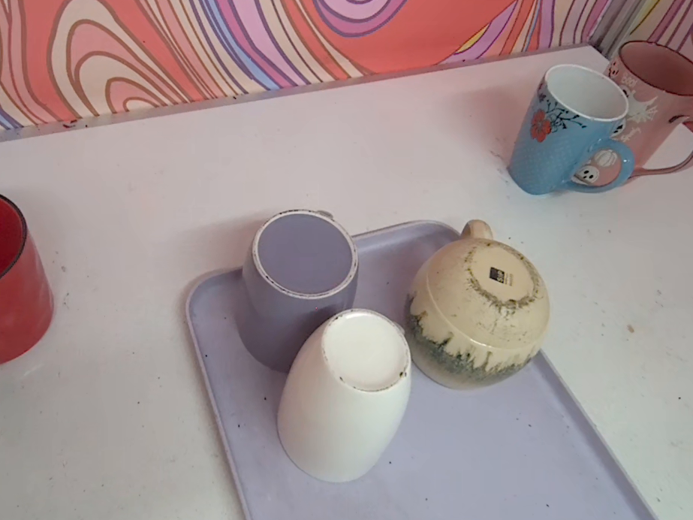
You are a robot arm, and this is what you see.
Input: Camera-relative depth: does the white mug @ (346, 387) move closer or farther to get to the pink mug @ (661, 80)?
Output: Farther.
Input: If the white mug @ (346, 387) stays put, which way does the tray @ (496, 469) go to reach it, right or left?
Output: Left.
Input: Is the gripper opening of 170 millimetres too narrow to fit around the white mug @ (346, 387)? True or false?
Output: False.
